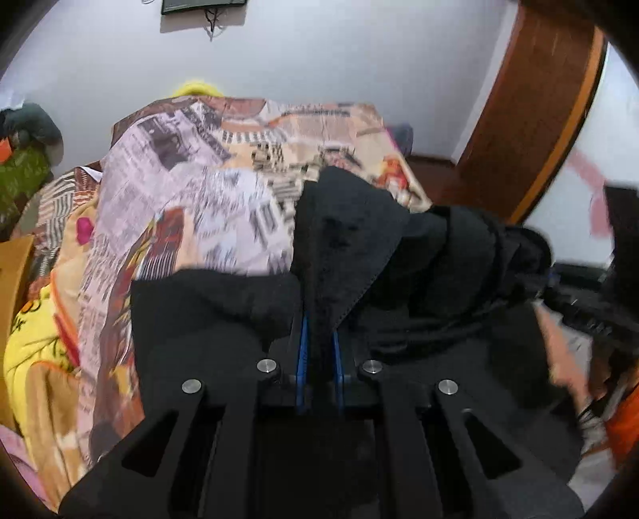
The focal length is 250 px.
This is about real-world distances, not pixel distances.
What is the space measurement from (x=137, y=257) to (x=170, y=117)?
0.320 m

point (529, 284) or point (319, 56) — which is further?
point (319, 56)

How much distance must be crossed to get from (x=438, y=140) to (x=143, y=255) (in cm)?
213.7

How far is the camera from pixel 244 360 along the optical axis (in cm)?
19.8

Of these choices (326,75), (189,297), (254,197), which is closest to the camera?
(189,297)

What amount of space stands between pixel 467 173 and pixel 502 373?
7.298 feet

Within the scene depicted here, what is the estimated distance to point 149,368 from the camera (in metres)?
0.186

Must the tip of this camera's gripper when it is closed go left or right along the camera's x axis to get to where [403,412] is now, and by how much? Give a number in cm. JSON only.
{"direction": "right", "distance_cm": 2.3}

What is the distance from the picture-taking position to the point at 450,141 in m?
1.767

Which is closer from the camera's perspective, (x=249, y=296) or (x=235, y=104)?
(x=249, y=296)

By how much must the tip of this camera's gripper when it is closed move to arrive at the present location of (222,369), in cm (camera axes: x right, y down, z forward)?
(-8.7, 6.5, 5.8)

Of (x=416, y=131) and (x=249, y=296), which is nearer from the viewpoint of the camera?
(x=249, y=296)

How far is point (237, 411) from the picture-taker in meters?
0.055

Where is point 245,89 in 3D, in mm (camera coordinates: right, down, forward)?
(-390, -872, 1015)

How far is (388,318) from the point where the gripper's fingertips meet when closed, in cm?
5.0

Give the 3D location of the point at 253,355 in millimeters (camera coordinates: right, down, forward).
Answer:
(-60, 88, 201)

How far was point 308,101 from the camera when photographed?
1.197 meters

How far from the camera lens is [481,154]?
5.308 ft

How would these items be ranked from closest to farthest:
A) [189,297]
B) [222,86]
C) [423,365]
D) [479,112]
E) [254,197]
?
[423,365] < [189,297] < [254,197] < [222,86] < [479,112]

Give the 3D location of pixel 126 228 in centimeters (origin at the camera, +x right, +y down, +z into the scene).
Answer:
(-32.1, -4.8, 31.2)

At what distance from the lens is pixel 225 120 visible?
48.0 cm

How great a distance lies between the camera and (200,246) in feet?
1.030

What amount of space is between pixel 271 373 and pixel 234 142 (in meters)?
0.511

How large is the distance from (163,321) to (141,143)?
360mm

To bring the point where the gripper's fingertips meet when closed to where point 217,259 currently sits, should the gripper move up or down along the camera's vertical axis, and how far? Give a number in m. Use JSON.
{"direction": "up", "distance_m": 0.032}

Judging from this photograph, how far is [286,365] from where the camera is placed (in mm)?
78

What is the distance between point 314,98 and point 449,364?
4.748ft
